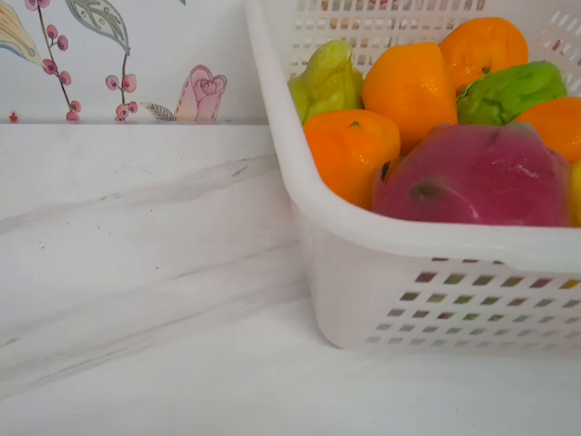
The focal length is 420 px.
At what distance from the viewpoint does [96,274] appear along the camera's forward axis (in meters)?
0.25

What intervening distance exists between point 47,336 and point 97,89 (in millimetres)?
303

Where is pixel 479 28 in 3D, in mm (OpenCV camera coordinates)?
(144, -141, 421)

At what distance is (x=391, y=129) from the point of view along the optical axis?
328mm

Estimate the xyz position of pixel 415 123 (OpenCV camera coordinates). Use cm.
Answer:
(8.1, -6.0, 34.3)

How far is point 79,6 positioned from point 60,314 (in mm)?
304

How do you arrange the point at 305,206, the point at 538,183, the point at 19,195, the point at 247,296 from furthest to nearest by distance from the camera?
the point at 19,195, the point at 247,296, the point at 538,183, the point at 305,206

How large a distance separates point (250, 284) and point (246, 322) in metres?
0.03

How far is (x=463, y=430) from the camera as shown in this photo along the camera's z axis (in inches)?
8.62

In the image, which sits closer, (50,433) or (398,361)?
(50,433)

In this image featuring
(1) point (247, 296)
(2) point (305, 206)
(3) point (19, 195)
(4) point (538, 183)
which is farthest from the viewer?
(3) point (19, 195)

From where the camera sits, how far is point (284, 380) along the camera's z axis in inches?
8.58

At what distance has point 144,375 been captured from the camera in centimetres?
20.2

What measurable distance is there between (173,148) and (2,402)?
25.6 centimetres

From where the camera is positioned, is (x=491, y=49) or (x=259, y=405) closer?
(x=259, y=405)

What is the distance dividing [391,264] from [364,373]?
84mm

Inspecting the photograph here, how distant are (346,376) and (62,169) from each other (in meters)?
0.27

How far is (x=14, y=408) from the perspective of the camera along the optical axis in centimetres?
17.2

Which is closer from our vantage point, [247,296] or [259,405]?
[259,405]

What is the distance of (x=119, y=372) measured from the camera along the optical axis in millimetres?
199

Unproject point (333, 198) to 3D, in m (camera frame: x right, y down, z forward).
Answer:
(0.013, -0.006, 0.157)

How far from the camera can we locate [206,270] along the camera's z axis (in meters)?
0.27

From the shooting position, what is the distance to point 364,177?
307mm
